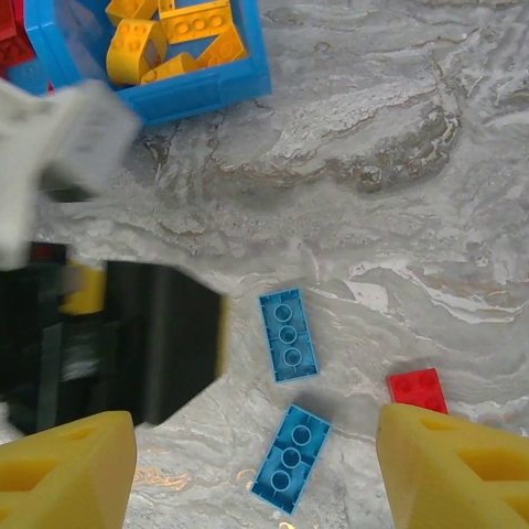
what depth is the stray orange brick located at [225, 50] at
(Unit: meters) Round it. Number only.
0.36
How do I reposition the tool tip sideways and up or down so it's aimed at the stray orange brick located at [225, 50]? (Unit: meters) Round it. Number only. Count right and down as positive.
-0.02, -0.08
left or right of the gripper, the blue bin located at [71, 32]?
left
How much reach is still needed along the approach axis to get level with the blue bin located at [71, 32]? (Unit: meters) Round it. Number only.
0.30
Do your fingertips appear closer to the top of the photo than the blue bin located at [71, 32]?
no
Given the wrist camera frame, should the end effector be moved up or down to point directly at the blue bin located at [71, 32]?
up
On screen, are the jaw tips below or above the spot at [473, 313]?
below
